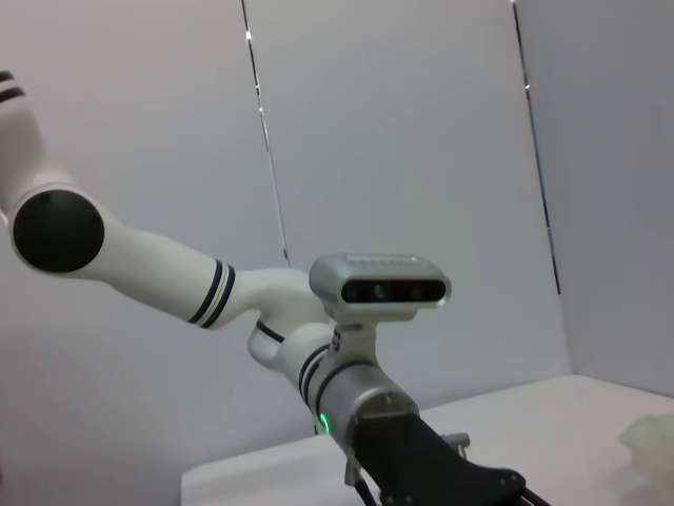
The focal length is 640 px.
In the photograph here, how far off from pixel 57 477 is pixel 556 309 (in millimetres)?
744

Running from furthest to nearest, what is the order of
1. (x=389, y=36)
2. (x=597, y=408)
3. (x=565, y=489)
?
(x=389, y=36)
(x=597, y=408)
(x=565, y=489)

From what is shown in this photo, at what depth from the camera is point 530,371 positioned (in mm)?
980

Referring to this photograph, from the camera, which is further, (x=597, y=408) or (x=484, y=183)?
(x=484, y=183)

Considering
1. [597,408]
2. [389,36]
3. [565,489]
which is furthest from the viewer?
[389,36]

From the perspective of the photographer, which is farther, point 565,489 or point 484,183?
point 484,183

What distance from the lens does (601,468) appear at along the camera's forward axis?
0.62 metres

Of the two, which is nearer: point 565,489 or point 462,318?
point 565,489

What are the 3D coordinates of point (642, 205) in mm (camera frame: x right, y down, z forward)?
(369, -61, 796)

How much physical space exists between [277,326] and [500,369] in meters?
0.51

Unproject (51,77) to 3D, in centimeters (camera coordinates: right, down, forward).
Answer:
(-38.3, -23.1, 84.2)

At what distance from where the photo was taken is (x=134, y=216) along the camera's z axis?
2.839 feet

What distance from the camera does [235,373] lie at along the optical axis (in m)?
0.89

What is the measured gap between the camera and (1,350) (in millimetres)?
821

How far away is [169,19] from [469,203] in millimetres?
499

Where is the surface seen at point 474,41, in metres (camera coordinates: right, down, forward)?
(0.195, -0.319, 0.965)

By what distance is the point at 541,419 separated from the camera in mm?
804

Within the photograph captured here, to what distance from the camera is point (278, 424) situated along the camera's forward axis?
35.65 inches

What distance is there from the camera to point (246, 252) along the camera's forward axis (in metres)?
0.90

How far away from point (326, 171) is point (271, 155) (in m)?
0.08

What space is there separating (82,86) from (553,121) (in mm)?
656

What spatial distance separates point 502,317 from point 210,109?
52.8 cm

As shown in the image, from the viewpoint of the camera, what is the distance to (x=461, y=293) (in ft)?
3.15
